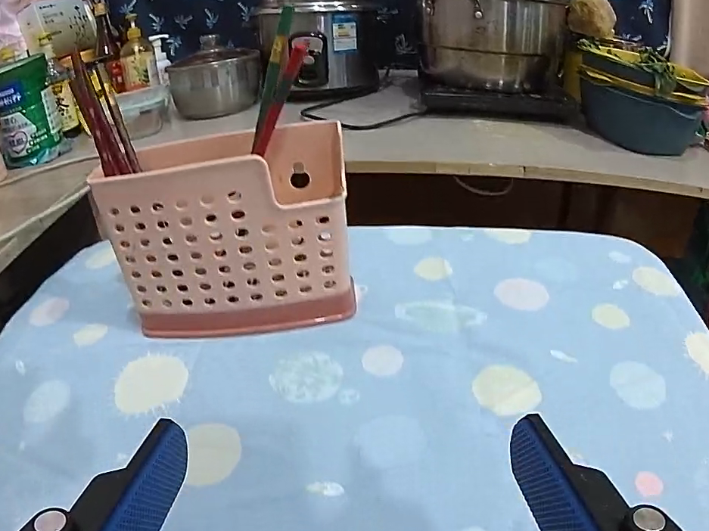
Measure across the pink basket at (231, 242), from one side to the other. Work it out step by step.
Real size ≈ 15.8 cm
Edges: (211, 136), (241, 333)
Size in pixels = √((241 − 211)² + (333 − 136)²) = 199 px
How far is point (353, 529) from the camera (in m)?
0.231
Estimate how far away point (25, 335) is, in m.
0.380
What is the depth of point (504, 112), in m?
0.711
